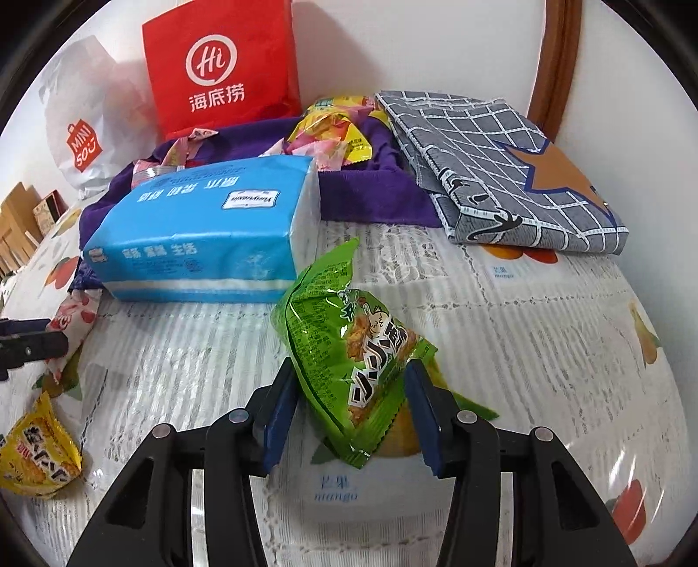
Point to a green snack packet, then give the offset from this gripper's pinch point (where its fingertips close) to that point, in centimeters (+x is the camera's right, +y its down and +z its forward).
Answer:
[349, 344], offset (-0.3, -1.9, -3.3)

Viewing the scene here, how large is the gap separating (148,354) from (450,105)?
0.474 metres

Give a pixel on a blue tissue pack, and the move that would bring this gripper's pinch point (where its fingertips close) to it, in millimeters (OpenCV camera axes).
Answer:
[196,235], offset (-73, -65, -24)

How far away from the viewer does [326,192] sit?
0.608 feet

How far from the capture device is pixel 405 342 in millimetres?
119

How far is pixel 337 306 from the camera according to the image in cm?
9.6

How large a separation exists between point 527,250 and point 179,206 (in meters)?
0.247

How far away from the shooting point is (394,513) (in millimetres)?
81

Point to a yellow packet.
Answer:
(37, 458)

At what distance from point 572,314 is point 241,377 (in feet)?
0.714

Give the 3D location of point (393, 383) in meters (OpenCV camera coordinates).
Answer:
(0.016, 0.036, 0.107)

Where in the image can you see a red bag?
(218, 65)

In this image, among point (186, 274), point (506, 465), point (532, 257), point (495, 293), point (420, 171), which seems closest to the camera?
point (506, 465)

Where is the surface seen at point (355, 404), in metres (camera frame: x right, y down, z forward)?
(0.000, 0.040, 0.096)

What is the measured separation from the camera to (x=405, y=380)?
0.101m

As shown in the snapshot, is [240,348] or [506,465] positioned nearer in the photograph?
[506,465]

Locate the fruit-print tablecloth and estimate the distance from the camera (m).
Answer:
(545, 349), 0.131 m

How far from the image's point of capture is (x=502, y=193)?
0.596 ft

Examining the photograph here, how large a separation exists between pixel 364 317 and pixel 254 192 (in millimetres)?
81

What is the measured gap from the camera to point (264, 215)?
110mm

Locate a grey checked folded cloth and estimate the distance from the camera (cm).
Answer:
(501, 170), 24.0 cm

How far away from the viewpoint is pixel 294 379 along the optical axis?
0.099 meters

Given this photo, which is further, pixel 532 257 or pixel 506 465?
pixel 532 257
